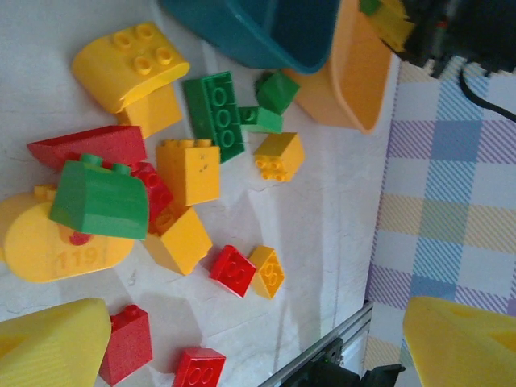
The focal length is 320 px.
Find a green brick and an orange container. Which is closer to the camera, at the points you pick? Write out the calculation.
Green brick: pixel (99, 201), depth ≈ 13.3 cm
Orange container: pixel (323, 97), depth ≈ 30.9 cm
Compare the depths: 13.3 < 30.9
Closer: green brick
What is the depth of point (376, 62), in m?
0.412
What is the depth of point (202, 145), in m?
0.219
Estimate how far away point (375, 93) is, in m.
0.401
